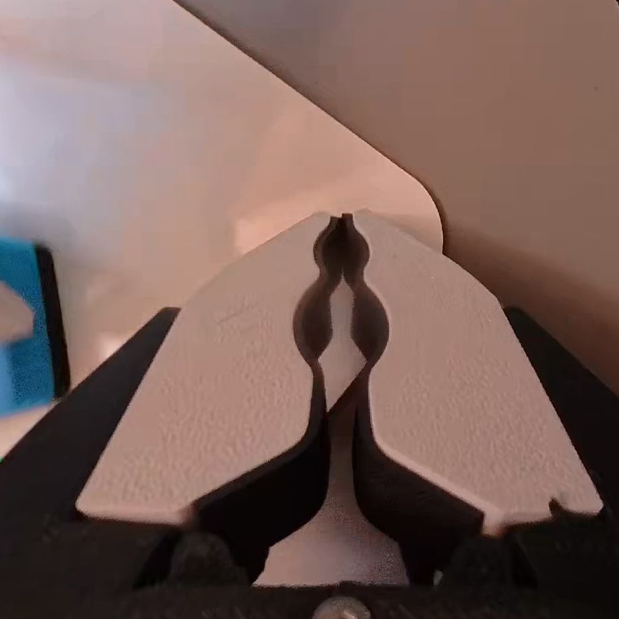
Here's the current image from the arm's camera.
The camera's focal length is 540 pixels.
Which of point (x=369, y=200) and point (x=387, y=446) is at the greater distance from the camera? point (x=369, y=200)
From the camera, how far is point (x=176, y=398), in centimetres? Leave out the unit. 8
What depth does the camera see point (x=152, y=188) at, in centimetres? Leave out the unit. 16
